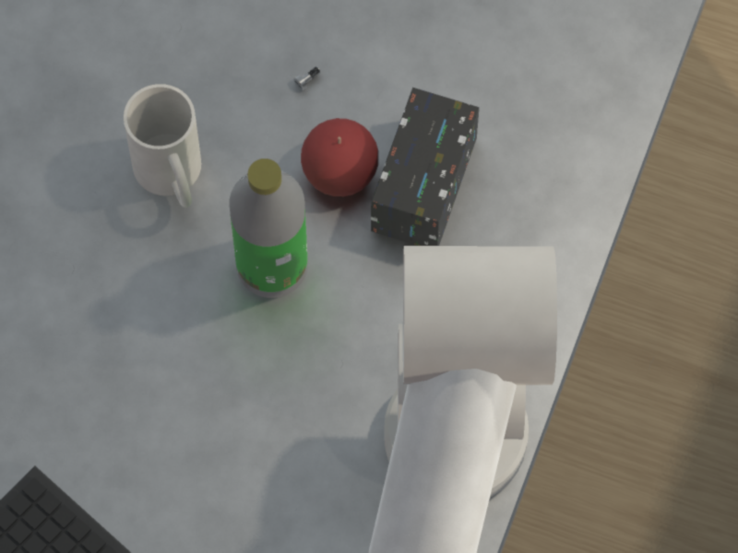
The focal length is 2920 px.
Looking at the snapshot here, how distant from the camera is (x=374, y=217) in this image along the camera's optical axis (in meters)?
2.754

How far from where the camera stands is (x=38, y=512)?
8.755 feet

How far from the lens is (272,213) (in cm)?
260.5

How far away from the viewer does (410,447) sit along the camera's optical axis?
2129mm

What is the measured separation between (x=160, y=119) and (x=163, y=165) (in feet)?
0.235

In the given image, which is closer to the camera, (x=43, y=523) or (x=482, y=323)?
(x=482, y=323)

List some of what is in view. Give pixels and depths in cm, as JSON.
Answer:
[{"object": "mug", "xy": [163, 141], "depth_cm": 281.9}, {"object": "box", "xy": [424, 169], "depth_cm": 273.2}]

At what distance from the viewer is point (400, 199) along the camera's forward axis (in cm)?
272.1

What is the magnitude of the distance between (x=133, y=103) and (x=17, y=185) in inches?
6.35

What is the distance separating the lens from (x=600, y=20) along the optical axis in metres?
2.871

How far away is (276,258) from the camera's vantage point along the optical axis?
2673mm

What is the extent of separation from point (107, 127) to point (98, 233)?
111 mm

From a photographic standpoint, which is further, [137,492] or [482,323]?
[137,492]

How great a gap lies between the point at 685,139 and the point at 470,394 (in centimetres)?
154.7

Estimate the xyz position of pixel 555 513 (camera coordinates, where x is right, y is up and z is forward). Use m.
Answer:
(0.220, -0.279, 3.426)

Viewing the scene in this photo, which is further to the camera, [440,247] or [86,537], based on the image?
[86,537]

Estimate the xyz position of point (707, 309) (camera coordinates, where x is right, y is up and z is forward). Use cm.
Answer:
(40.8, -4.0, 352.1)

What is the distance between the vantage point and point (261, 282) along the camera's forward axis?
272.9 cm
